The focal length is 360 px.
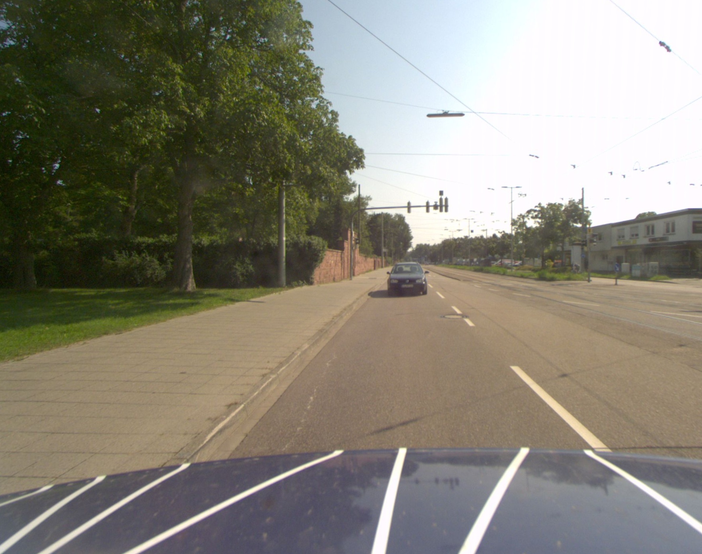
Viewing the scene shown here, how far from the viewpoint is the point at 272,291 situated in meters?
16.1

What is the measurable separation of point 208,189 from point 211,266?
15.8 feet

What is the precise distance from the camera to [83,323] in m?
9.17

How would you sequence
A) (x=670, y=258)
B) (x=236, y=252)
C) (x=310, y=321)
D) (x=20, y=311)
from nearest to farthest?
(x=310, y=321), (x=20, y=311), (x=236, y=252), (x=670, y=258)

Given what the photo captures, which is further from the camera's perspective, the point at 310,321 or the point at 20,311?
the point at 20,311

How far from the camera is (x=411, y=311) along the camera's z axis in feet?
37.3

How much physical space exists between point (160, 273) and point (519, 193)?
18965 millimetres

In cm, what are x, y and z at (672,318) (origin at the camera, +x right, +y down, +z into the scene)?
(888, 117, 876)

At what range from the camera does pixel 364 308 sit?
12746mm

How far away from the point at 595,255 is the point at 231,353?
62983mm

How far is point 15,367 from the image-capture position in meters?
5.94

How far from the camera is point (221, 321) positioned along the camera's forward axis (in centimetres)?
950

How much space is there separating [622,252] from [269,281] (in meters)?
51.3

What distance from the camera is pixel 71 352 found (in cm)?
673

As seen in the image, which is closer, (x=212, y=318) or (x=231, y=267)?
(x=212, y=318)

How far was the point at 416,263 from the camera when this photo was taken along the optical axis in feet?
57.3

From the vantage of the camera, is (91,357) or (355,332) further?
(355,332)

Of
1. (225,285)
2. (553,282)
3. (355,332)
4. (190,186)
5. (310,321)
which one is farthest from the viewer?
(553,282)

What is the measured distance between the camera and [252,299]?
1361 cm

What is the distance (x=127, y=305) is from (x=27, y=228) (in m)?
5.38

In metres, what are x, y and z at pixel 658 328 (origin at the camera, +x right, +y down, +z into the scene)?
(7.32, 1.22, 7.60)

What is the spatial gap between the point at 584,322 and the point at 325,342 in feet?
21.3

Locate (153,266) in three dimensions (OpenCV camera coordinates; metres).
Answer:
(-8.83, -0.52, 18.16)
